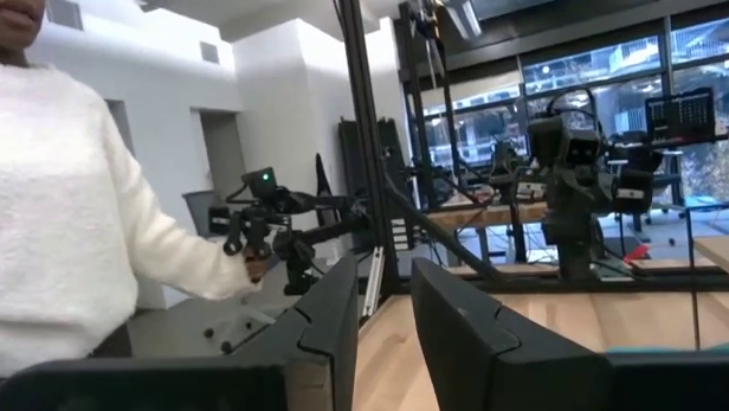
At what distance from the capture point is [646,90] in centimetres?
422.4

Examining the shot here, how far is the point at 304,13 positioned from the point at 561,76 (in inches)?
126.67

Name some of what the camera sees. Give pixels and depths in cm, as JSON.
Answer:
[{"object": "white sleeve", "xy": [169, 250], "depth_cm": 76.7}]

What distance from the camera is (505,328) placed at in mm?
68

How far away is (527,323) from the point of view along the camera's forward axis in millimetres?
71

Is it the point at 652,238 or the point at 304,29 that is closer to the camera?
the point at 652,238

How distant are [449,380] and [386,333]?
0.59 m

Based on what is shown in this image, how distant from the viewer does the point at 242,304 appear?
10.550 ft

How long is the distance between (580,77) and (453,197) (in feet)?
10.51

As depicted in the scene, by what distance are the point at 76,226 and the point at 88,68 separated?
3.73m

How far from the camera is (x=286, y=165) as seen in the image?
5062mm

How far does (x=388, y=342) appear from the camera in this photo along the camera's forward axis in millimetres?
617

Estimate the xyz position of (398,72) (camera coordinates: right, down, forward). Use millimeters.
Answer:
(412, -1642, 4808)

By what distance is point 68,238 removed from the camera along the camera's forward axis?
632 mm

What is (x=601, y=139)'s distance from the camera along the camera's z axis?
1.916ft

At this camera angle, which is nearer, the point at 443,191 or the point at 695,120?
the point at 443,191

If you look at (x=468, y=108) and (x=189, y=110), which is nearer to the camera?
(x=189, y=110)

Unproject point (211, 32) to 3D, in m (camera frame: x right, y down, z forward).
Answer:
(-1.936, -2.178, 4.819)
